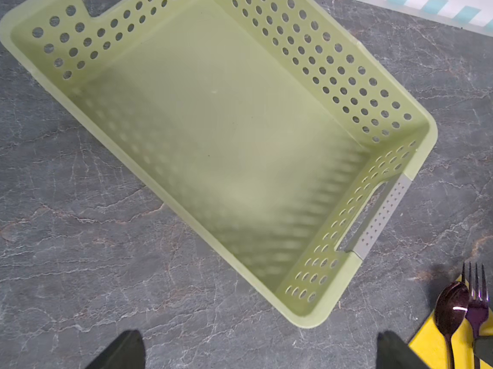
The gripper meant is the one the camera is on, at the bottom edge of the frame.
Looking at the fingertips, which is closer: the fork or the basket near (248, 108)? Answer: basket
